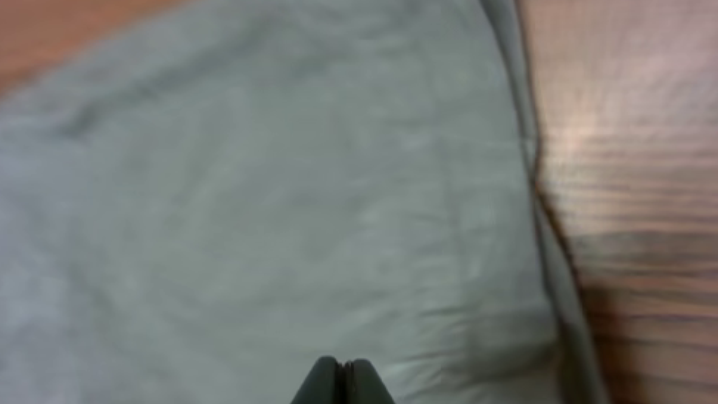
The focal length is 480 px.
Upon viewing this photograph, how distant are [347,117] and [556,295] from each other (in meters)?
0.112

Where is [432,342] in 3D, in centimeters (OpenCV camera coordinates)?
(3.0, 5.8, 19.6)

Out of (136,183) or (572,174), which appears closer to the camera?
(572,174)

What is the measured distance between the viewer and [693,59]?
0.502 feet

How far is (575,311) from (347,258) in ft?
0.309

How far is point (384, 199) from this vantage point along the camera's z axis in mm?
205

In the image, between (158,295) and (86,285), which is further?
(86,285)

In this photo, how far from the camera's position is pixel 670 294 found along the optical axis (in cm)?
15.7

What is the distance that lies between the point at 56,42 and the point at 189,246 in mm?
185

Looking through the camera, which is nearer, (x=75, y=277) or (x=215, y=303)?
(x=215, y=303)

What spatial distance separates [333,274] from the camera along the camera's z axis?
218mm

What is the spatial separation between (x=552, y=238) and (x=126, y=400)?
10.72 inches

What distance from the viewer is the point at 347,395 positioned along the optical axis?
0.258 feet

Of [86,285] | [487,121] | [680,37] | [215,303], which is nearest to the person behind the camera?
[680,37]

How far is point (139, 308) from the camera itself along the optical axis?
28.5cm

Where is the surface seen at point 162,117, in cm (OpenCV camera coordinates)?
(-11.3, -4.9, 27.1)

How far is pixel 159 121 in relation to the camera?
10.68 inches

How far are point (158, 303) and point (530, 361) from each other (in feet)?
0.678

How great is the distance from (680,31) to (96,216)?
0.317 metres

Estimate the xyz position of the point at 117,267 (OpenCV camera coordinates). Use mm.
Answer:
(-152, 41, 294)

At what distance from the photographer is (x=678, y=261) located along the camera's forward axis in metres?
0.156

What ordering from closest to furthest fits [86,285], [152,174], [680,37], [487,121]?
[680,37] → [487,121] → [152,174] → [86,285]

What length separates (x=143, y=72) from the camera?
27.7 centimetres
